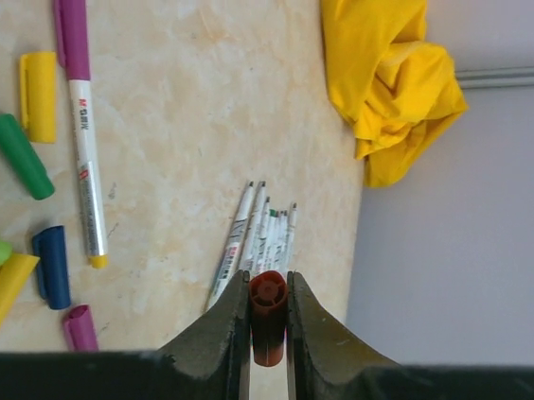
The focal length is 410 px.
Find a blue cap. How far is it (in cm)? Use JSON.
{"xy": [48, 240], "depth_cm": 19.7}
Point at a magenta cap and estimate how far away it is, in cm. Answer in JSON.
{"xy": [74, 57], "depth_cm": 20.1}
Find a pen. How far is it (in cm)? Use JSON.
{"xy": [93, 208], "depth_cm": 21.9}
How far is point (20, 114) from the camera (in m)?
0.187
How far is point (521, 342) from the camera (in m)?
0.693
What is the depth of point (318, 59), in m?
0.522
